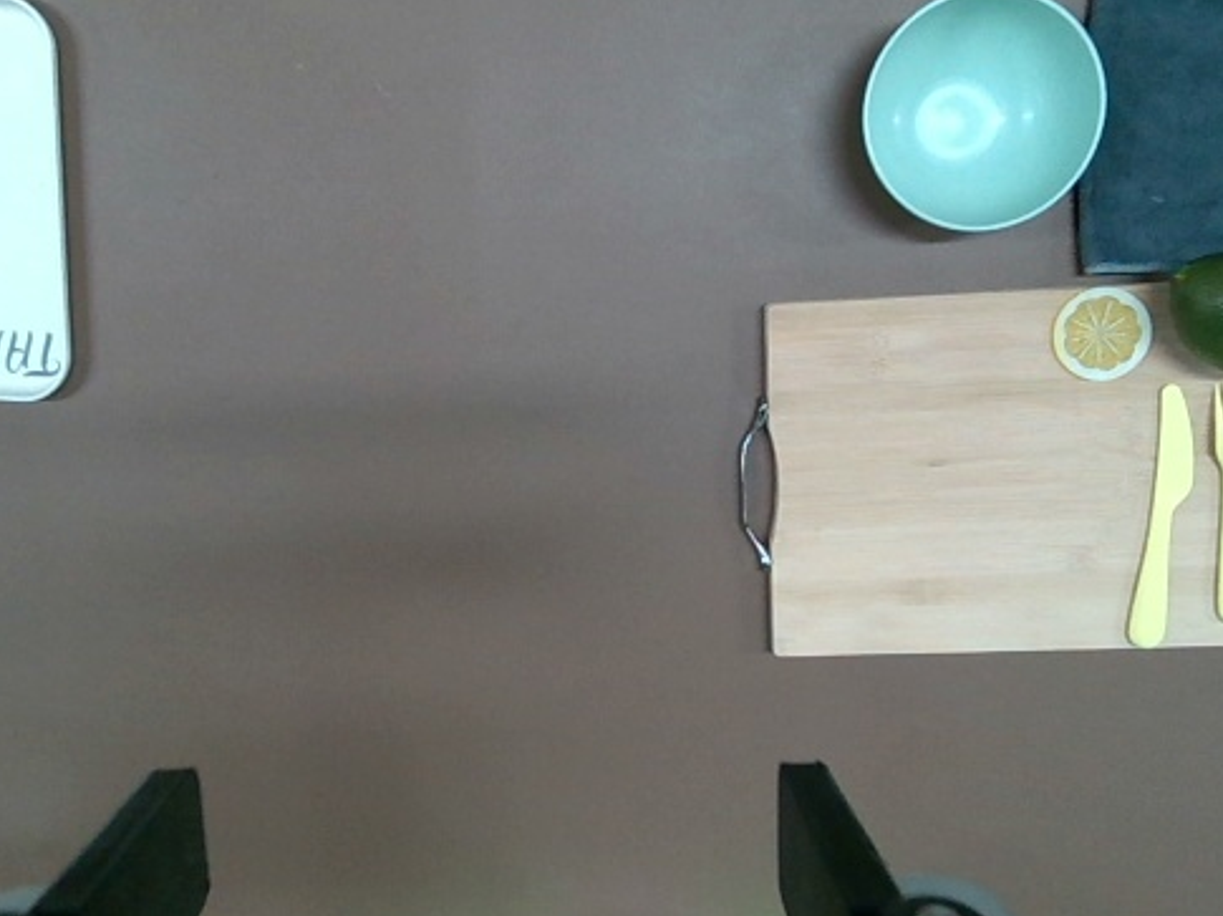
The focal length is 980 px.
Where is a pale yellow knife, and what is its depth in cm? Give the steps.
Position in the image: (1176, 460)
Edges: (1147, 647), (1182, 397)
Size in the image = √((1182 - 1147)² + (647 - 397)²) = 252 px
Actual size ≈ 16.4 cm
Depth = focal length · actual size / size in the image = 980 · 16.4 / 252 = 63.8 cm
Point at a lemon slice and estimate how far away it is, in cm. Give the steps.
Position in the image: (1103, 326)
Edges: (1052, 334), (1151, 334)
Size in the image = 1151 - 1052 = 99 px
Actual size ≈ 5.9 cm
Depth = focal length · actual size / size in the image = 980 · 5.9 / 99 = 58.4 cm
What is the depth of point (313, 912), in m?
0.731
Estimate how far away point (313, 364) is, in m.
0.657
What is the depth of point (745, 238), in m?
0.620
